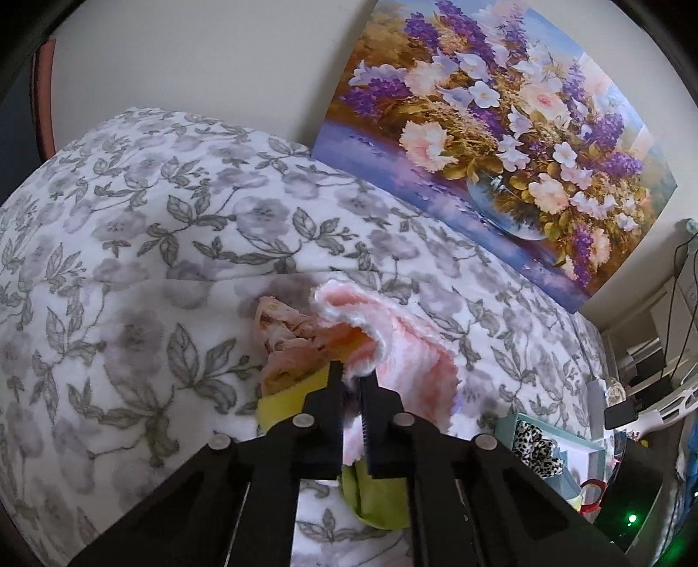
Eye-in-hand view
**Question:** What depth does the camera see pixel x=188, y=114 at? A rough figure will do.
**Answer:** 36 cm

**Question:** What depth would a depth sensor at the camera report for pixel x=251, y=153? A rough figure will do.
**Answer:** 34 cm

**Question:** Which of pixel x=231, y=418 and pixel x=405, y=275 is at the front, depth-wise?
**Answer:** pixel x=231, y=418

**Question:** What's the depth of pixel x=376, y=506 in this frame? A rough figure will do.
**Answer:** 15 cm

